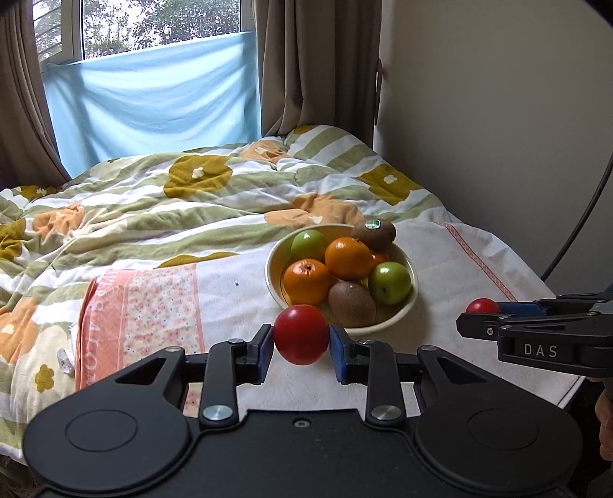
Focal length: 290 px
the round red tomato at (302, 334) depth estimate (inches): 5.5
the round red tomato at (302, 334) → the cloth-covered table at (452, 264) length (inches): 15.3
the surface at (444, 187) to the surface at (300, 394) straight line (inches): 44.0
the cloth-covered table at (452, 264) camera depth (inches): 17.1
